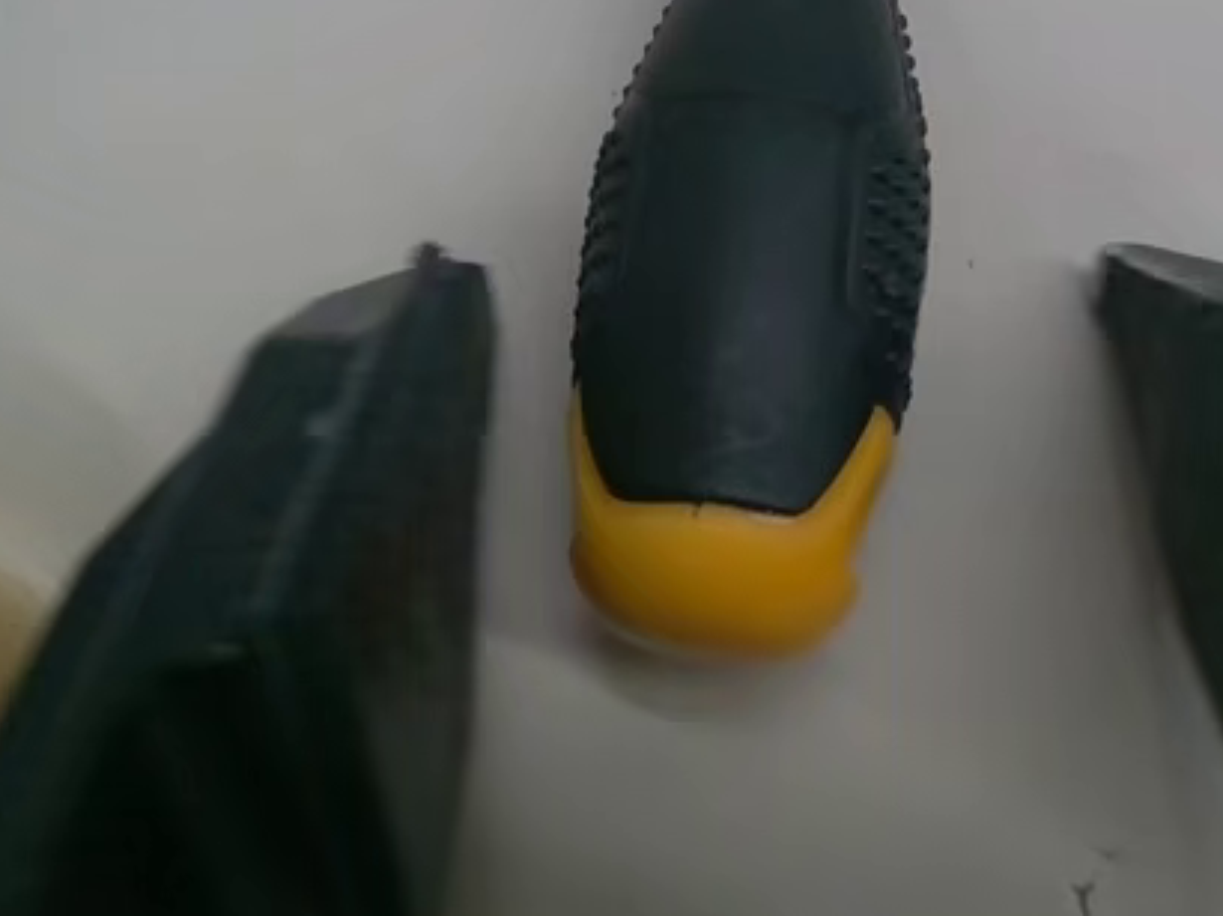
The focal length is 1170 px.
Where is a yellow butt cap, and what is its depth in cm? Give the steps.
Position in the image: (726, 574)
Opposite edges: (574, 527), (860, 535)
Span in pixels = √((860 - 574)² + (535 - 527)²) = 286 px
True span ≈ 1.9 cm
Distance from the camera = focal length · true span / span in pixels = 1170 · 1.9 / 286 = 7.8 cm
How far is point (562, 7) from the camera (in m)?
0.111
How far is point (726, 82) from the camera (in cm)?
8.4
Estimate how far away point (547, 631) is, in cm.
8.8
